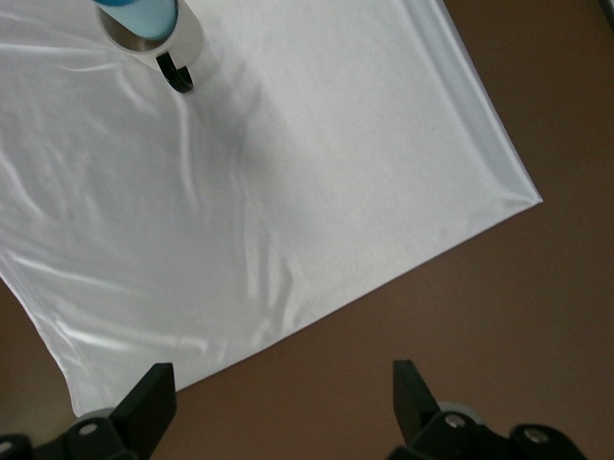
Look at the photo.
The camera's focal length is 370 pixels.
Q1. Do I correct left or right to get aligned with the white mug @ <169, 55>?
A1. left

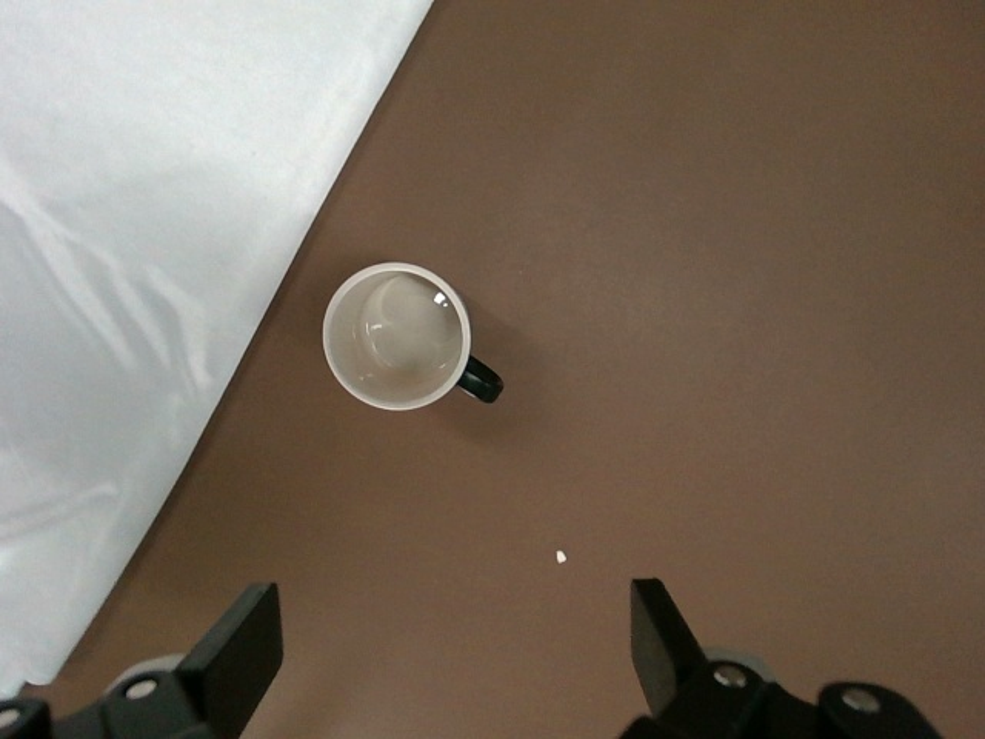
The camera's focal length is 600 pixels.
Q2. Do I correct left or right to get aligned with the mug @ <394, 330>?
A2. left

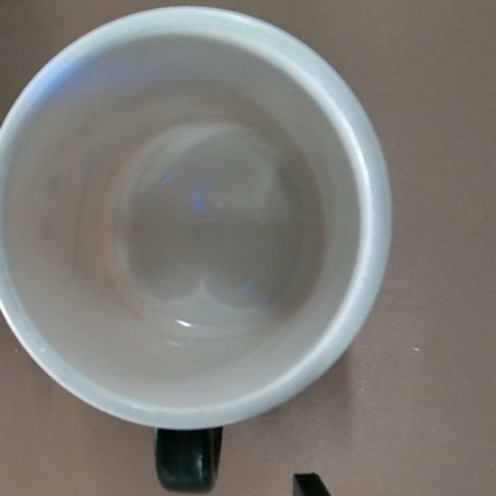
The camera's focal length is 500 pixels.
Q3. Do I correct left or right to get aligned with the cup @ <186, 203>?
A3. right

